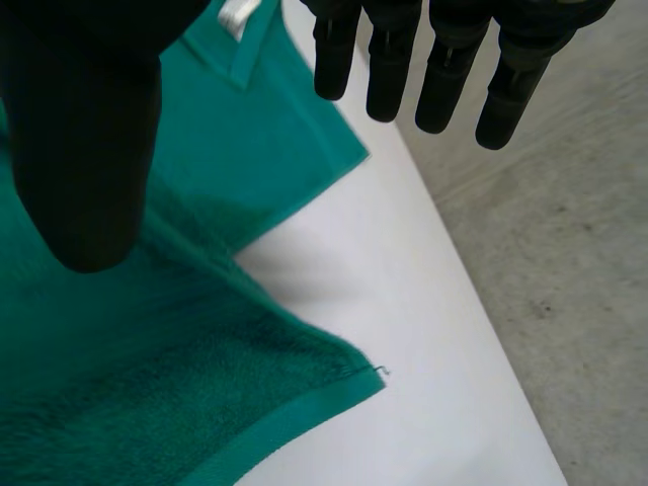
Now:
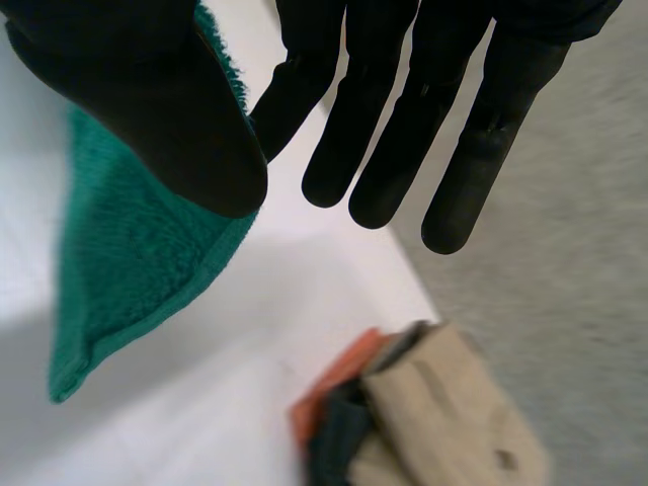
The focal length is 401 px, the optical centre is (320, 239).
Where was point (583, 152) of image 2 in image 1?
out of view
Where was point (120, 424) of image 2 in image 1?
out of view
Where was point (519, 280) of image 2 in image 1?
out of view
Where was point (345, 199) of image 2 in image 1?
[497, 387]
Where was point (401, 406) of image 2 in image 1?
out of view
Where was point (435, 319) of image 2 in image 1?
out of view
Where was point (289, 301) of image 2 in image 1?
out of view
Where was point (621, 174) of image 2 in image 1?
out of view
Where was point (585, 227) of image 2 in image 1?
out of view
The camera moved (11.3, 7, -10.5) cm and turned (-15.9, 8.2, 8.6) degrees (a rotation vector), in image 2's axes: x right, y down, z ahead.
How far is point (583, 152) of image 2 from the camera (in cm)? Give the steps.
Match in image 1: out of view, so can't triangulate
Depth ~ 54.5 cm
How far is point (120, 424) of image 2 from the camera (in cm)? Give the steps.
Match in image 1: out of view, so can't triangulate
Depth ~ 25.5 cm
